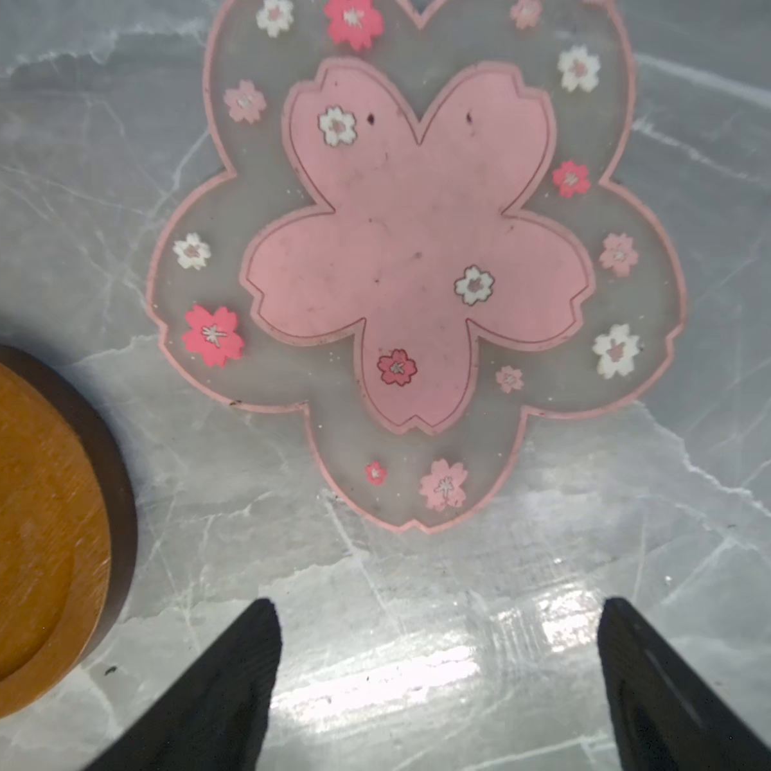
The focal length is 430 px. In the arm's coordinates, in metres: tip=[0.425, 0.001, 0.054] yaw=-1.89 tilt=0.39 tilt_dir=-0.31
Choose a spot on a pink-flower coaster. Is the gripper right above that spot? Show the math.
Pink-flower coaster: pixel (417, 247)
Spot straight below the gripper: (443, 539)
Offset right in the image: about -0.008 m
Offset up in the image: about 0.084 m
Image right, in the arm's axes = (cos(yaw), sin(yaw)) = (cos(-1.89), sin(-1.89)) = (-0.314, -0.949)
Image up, in the arm's axes = (-sin(yaw), cos(yaw)) = (0.949, -0.314)
Move = offset right * image right + offset up * image up = -0.008 * (-0.314, -0.949) + 0.084 * (0.949, -0.314) = (0.082, -0.019) m
Target = tip + move = (0.425, 0.001) + (0.082, -0.019) = (0.507, -0.018) m
Distance to move = sqrt(0.082^2 + (-0.019)^2) = 0.084 m
Lined up (within 0.02 m)? 0.084 >= 0.02, so no
